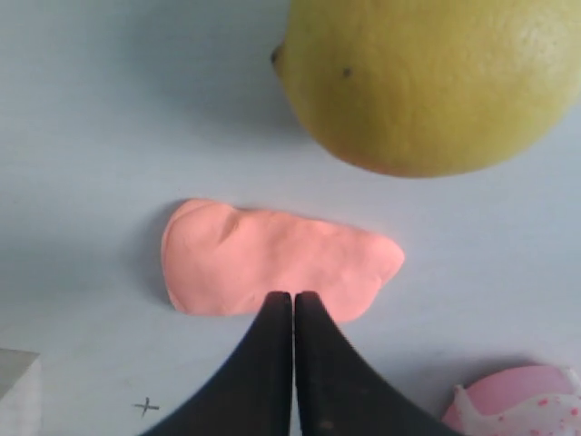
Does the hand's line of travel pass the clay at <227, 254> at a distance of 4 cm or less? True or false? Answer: True.
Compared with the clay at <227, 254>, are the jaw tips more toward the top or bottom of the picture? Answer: The jaw tips are closer to the bottom edge than the clay at <227, 254>.
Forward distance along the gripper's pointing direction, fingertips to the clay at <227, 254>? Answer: 3.4 cm more.
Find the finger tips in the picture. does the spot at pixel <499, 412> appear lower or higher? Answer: In the picture, the spot at pixel <499, 412> appears lower than the finger tips.
